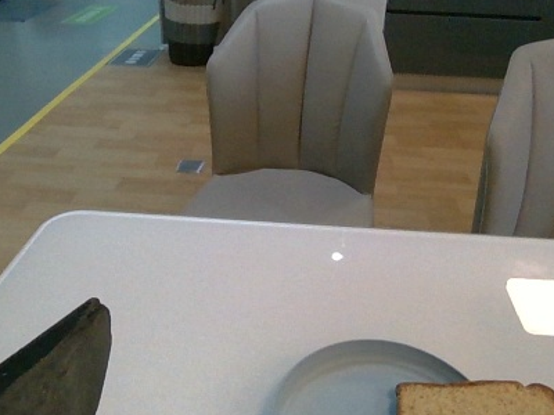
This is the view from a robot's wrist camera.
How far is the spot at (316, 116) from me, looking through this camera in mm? 1272 millimeters
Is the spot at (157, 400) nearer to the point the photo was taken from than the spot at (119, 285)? yes
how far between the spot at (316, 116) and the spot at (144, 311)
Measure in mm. 751 millimeters
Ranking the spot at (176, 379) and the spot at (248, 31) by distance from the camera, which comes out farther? the spot at (248, 31)
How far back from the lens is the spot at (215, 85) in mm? 1200 millimeters
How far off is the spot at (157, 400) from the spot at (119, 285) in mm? 197 millimeters
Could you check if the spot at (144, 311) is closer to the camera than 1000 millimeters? yes
